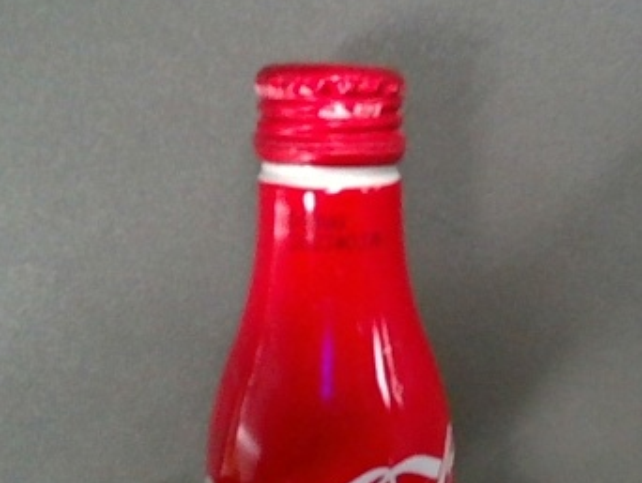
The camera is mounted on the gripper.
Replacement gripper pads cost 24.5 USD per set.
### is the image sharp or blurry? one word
Blurry

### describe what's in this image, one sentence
The upper part of a shiny red bottle with a red screw cap and a white band under it, against a plain grey background.

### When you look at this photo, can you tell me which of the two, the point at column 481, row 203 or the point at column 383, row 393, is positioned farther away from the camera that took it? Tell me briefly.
Farther: the point at column 481, row 203

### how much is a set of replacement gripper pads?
24.5 USD

